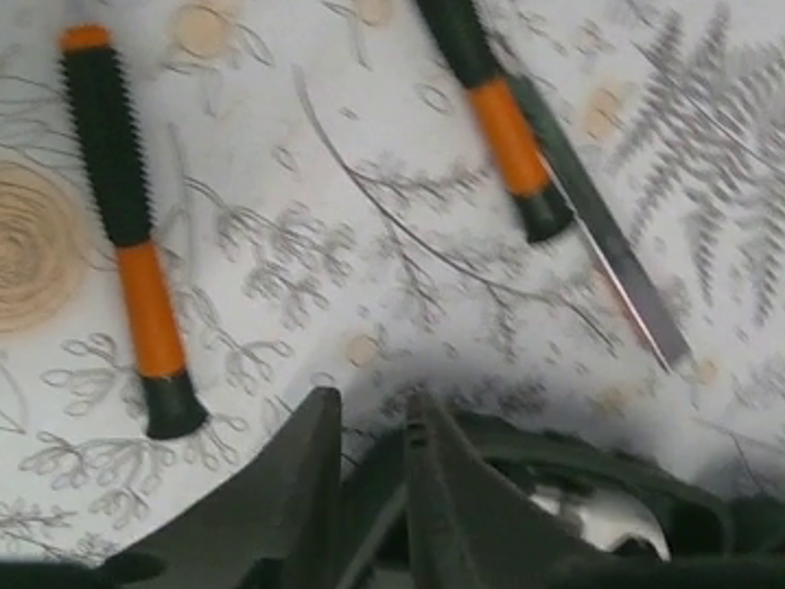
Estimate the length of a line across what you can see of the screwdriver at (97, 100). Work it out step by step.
Physical size ≈ 1.2 cm
Edge pixels: (70, 107), (127, 93)
Apparent size = √((127 - 70)² + (107 - 93)²) = 59 px
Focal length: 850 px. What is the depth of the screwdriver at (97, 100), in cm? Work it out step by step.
Depth = focal length · physical size / apparent size = 850 · 1.2 / 59 = 17.3 cm
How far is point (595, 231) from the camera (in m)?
0.249
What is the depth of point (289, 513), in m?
0.091
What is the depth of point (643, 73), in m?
0.243
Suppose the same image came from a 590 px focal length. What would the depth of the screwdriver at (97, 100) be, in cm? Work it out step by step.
Depth = focal length · physical size / apparent size = 590 · 1.2 / 59 = 12.0 cm
